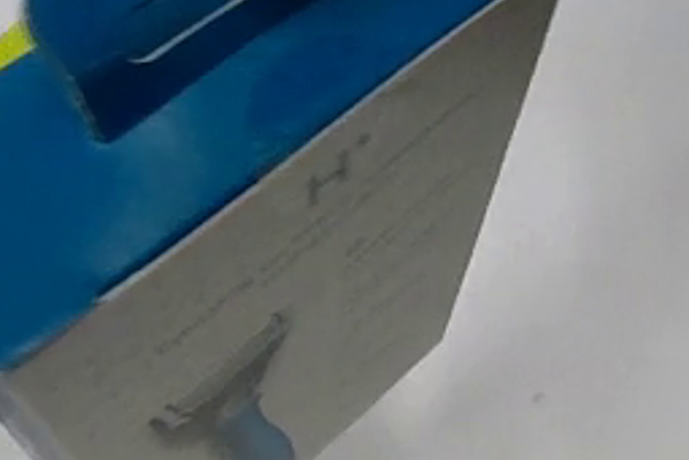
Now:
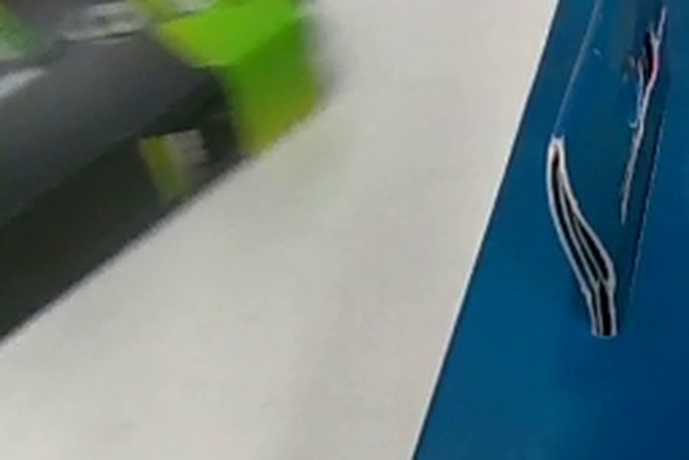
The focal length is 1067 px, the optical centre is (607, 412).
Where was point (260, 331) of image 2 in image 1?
hidden
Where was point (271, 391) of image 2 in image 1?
hidden
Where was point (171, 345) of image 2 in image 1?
hidden
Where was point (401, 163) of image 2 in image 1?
hidden
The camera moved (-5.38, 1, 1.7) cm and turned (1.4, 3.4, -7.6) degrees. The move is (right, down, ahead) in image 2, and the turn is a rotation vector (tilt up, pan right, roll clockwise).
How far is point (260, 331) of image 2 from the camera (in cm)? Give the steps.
Match in image 1: hidden, so can't triangulate
Depth by eye ≈ 41.8 cm
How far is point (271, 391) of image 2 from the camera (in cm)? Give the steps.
Match in image 1: hidden, so can't triangulate
Depth by eye ≈ 40.8 cm
